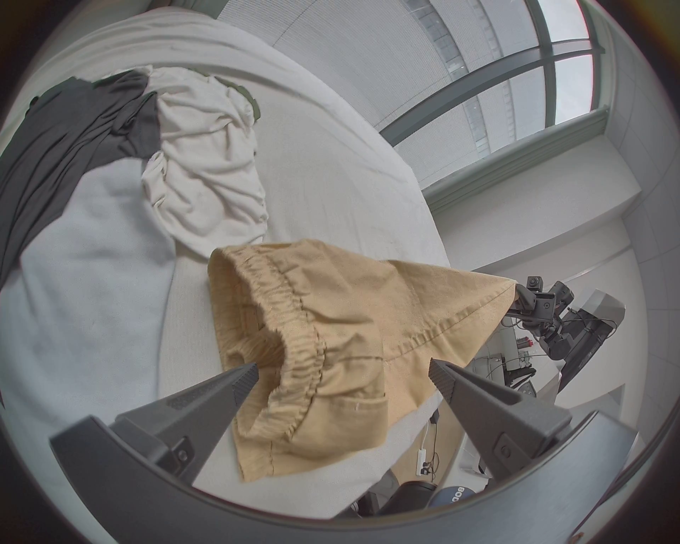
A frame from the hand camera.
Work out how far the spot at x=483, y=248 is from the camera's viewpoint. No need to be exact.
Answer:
160 cm
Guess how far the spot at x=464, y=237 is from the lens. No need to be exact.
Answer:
173 cm
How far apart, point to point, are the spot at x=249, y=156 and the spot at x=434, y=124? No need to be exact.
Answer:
154 cm
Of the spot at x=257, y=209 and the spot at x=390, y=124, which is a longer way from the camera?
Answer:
the spot at x=390, y=124
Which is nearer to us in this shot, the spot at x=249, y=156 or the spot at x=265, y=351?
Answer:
the spot at x=265, y=351
